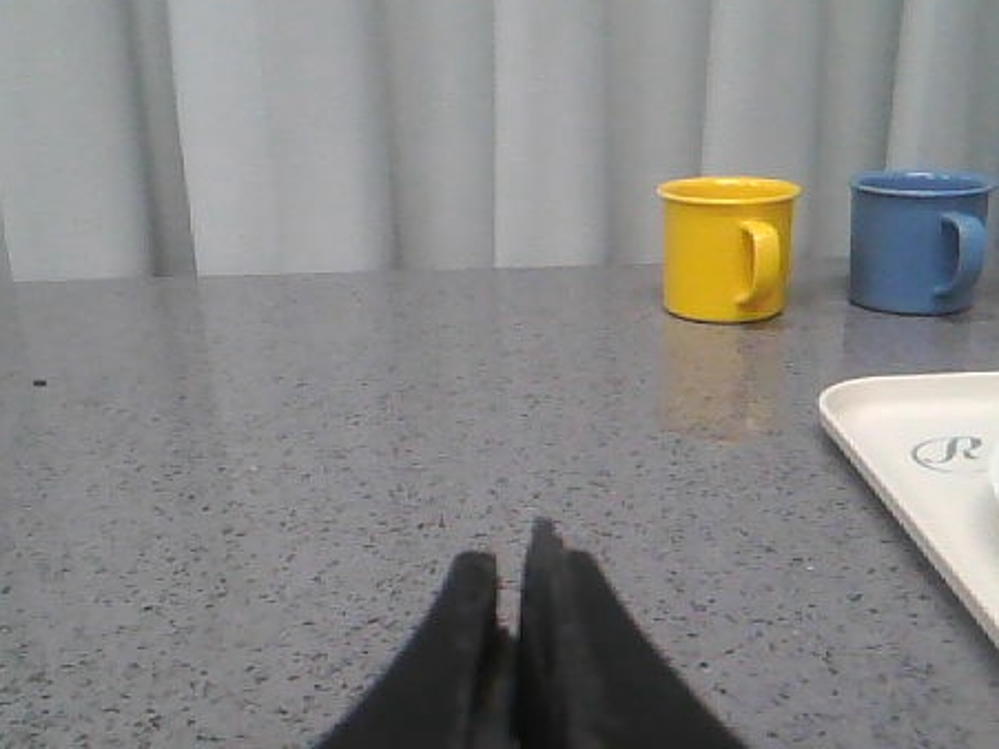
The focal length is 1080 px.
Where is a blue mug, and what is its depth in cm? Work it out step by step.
Position in the image: (918, 220)
Endpoints: (852, 241), (987, 244)
Apparent span = √((987 − 852)² + (244 − 241)²) = 135 px
Real span ≈ 7.2 cm
Distance from the camera = focal length × real span / apparent span = 1080 × 7.2 / 135 = 57.6 cm
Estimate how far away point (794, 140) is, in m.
0.714
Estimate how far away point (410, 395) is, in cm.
48.7
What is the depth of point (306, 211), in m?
0.706
